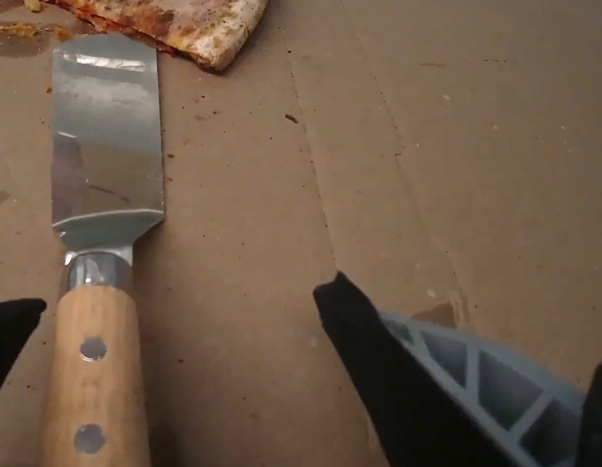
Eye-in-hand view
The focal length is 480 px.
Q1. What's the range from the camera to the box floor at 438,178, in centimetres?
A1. 21.4

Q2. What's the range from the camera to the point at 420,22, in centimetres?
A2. 29.7

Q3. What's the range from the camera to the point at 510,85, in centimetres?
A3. 26.9

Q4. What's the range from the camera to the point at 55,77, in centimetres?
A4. 20.3

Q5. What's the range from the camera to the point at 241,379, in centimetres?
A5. 14.6

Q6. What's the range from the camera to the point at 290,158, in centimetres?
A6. 20.5

